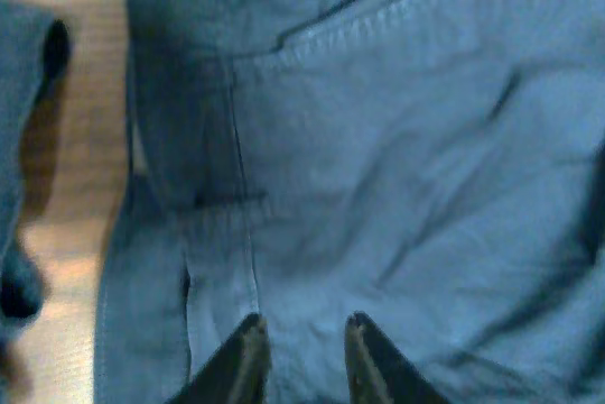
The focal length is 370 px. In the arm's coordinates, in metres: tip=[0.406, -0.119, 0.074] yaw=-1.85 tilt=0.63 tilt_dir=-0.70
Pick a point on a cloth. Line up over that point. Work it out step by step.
Cloth: pixel (400, 170)
Going straight down, the gripper lands at: (256, 292)
Error right in the picture ~ 0.077 m
Error up in the picture ~ 0.063 m
Picture right, in the arm's axes = (cos(yaw), sin(yaw)) = (cos(-1.85), sin(-1.85)) = (-0.276, -0.961)
Picture up, in the arm's axes = (-sin(yaw), cos(yaw)) = (0.961, -0.276)
Move = error right * picture right + error up * picture up = 0.077 * (-0.276, -0.961) + 0.063 * (0.961, -0.276) = (0.039, -0.091) m
New position = tip + move = (0.406, -0.119) + (0.039, -0.091) = (0.445, -0.210) m
Distance to move = sqrt(0.039**2 + (-0.091)**2) = 0.099 m
Lined up to begin with (within 0.02 m)? 0.099 >= 0.02, so no
